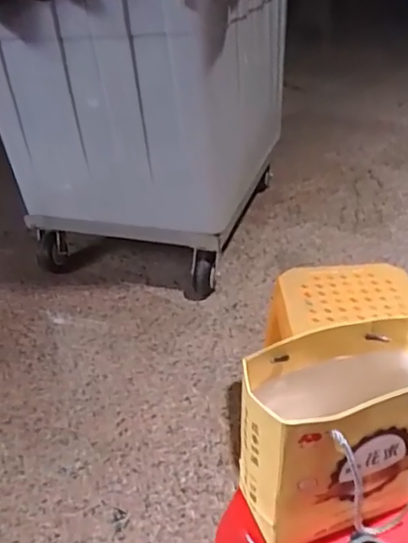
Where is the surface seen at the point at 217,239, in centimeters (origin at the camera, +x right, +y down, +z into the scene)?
(3.3, -7.9, 143.0)

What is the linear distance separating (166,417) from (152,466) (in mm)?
117

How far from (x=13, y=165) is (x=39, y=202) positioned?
115 millimetres

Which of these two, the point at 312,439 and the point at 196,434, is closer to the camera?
the point at 312,439

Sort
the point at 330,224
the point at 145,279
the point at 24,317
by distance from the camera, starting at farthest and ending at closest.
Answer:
the point at 330,224, the point at 145,279, the point at 24,317

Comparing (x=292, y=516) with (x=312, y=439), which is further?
(x=292, y=516)

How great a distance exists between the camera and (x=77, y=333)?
148.1 centimetres

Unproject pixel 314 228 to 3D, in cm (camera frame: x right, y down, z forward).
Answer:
(35.0, -13.5, 180.9)

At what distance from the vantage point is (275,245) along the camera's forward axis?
1741 millimetres

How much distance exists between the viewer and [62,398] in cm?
123.3

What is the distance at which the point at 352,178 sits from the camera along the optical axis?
1.966 metres

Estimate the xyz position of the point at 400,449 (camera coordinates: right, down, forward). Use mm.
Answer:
(147, 134, 422)

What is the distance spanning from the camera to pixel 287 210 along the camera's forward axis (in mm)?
1825

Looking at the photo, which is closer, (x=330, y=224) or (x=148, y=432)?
(x=148, y=432)

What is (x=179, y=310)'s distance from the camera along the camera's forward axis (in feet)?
4.910

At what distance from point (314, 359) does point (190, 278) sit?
1081mm

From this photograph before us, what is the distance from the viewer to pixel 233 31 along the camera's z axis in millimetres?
1218

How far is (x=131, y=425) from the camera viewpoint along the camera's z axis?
117.9 centimetres

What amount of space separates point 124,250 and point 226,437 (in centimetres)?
66.9

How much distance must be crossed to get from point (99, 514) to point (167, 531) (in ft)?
0.413

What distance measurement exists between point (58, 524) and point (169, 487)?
0.203 meters

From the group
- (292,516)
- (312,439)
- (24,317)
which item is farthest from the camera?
(24,317)

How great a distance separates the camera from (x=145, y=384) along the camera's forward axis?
1273 millimetres
